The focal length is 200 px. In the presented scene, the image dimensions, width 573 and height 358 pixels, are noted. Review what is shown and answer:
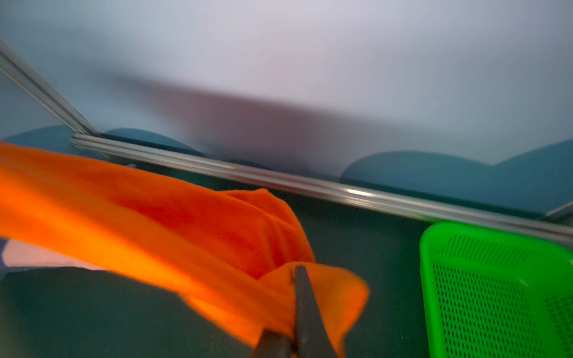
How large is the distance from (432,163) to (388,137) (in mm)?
102

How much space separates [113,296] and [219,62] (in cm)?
51.2

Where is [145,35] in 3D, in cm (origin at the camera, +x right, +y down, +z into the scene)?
(-21.7, -19.5, 30.9)

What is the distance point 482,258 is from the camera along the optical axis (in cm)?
38.9

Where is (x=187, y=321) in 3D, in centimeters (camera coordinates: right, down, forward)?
(-19.9, 28.5, 40.2)

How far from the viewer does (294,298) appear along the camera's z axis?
0.247 feet

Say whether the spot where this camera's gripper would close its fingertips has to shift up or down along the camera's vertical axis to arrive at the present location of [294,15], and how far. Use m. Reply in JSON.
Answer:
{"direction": "up", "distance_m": 0.214}

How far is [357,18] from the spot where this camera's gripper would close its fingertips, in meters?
0.248

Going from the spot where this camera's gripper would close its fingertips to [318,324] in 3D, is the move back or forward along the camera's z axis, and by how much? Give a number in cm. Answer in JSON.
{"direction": "back", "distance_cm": 3.1}

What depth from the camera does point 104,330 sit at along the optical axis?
40.4 centimetres

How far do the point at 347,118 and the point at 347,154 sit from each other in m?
0.090

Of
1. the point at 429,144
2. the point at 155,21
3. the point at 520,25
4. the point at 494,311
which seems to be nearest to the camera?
the point at 520,25

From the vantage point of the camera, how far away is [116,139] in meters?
0.592

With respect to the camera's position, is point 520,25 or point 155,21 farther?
point 155,21

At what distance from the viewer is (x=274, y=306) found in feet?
0.235

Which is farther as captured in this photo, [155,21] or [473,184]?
[473,184]

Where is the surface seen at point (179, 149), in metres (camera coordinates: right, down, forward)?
(-0.291, -0.055, 0.548)

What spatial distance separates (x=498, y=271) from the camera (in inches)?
15.62

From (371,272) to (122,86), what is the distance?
0.634m

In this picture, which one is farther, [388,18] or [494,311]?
[494,311]

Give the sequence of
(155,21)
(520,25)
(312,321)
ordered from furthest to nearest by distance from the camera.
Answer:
(155,21) > (520,25) > (312,321)

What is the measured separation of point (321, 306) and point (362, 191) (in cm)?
37.8

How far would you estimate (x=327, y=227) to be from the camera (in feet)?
1.579

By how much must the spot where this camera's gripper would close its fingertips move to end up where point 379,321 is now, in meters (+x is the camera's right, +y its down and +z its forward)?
(0.178, 0.219, 0.285)

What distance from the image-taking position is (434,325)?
0.294m

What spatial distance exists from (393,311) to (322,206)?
239 mm

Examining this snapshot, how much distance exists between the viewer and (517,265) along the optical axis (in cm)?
37.6
